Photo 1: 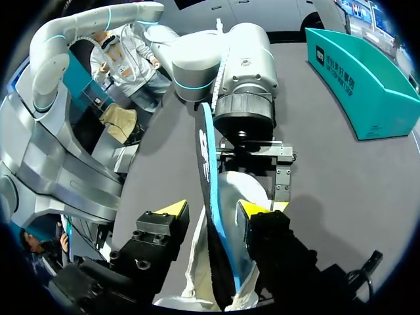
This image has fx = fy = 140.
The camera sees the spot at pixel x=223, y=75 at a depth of 0.214 m.
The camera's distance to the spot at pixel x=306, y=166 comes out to 0.203 m.
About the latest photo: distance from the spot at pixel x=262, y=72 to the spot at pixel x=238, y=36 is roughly 0.109 m
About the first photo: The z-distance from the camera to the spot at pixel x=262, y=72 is 0.169 m.
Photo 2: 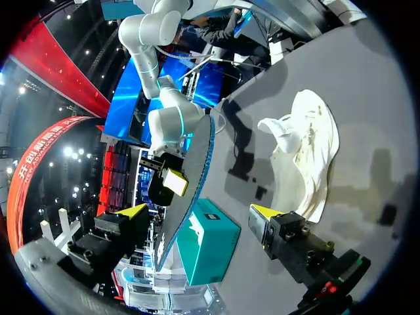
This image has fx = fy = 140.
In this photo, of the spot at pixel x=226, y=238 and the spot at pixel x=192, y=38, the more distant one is the spot at pixel x=192, y=38.
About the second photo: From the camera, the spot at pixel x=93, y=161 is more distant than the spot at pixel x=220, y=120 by 3.607 m.
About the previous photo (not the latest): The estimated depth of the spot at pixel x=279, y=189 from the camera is 0.160 m.
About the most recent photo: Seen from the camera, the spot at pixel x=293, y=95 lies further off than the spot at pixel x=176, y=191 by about 0.132 m.
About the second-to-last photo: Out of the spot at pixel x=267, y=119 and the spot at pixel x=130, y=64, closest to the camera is the spot at pixel x=267, y=119.
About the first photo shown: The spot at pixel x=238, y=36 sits 0.195 m from the camera.
